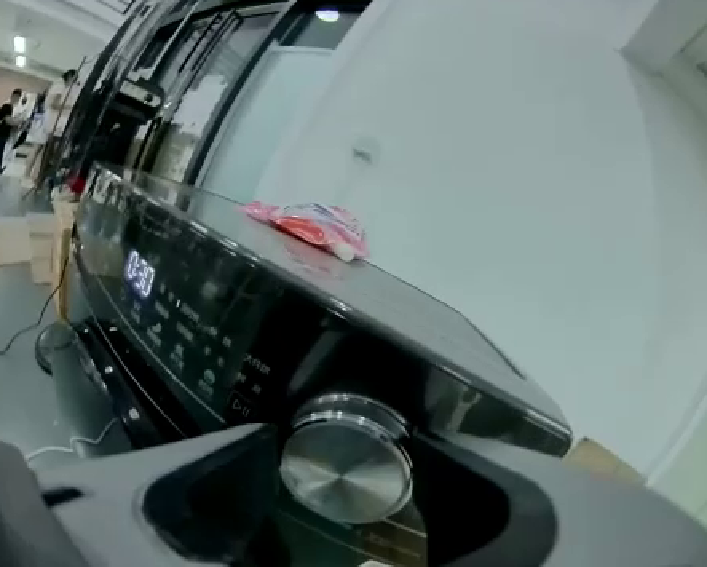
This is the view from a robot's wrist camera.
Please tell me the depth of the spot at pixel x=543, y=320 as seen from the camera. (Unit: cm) Estimated at 69.6 centimetres.
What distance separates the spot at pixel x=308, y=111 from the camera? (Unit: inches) Somewhere near 36.6 inches.
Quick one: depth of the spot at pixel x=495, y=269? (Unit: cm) About 74.8 centimetres from the camera.
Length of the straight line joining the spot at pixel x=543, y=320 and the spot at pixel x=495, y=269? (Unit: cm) The distance is about 24.7 centimetres.
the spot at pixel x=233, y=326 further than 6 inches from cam no
